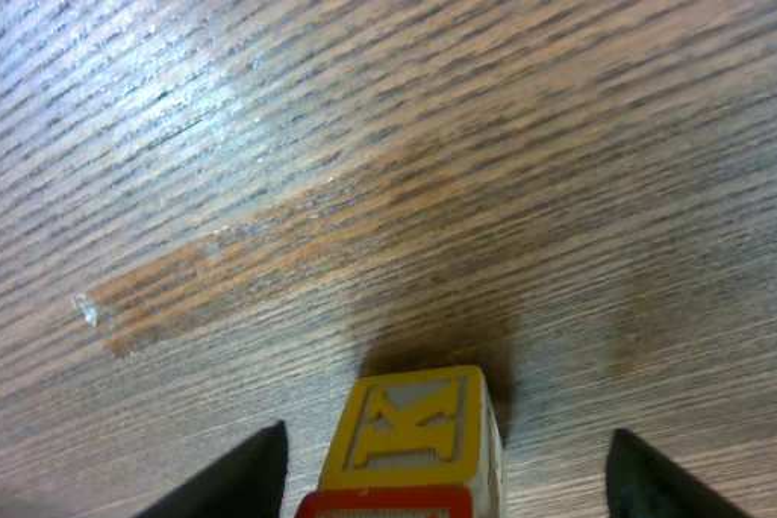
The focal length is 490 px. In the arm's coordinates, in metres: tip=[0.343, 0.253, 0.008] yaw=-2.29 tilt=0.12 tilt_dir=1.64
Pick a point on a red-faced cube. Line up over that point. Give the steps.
Red-faced cube: pixel (415, 515)
Where the gripper would land: (453, 385)
Error right in the image ≈ -0.003 m
Error up in the image ≈ 0.007 m, after correcting for the viewing angle (in raw pixels, the point is below the landing spot)
Image right, in the arm's axes = (cos(yaw), sin(yaw)) = (cos(-2.29), sin(-2.29)) = (-0.659, -0.752)
Image up, in the arm's axes = (-sin(yaw), cos(yaw)) = (0.752, -0.659)
Move = error right × image right + error up × image up = -0.003 × (-0.659, -0.752) + 0.007 × (0.752, -0.659) = (0.007, -0.002) m
New position = tip + move = (0.343, 0.253) + (0.007, -0.002) = (0.350, 0.251) m
Distance to move = √(0.007² + (-0.002)²) = 0.007 m
Lined up already (within 0.02 m)? 0.007 < 0.02, so yes
